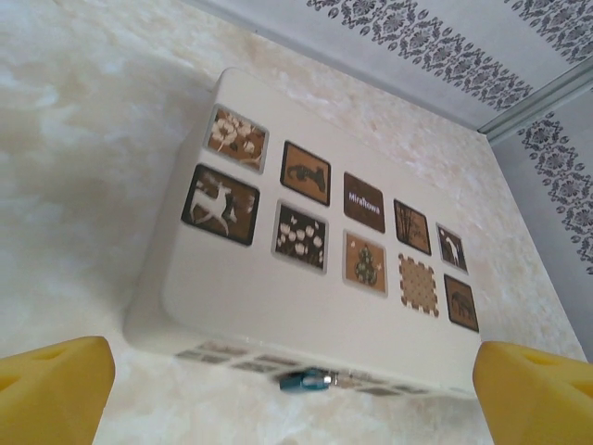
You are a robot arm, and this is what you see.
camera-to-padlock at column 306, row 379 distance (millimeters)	232
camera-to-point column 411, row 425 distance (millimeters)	316
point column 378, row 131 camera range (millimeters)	493
